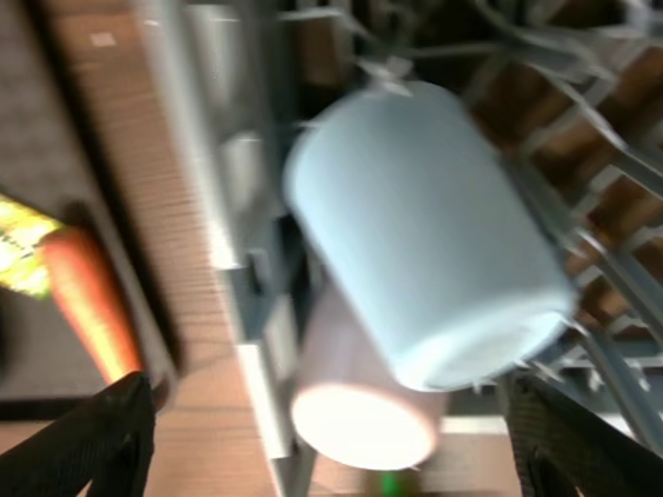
How far does the carrot sit to either side of the jaws? Left: 5.7 inches.
Would a 10 inches advance of the TCP along its approach vector fall short of the carrot? Yes or no? No.
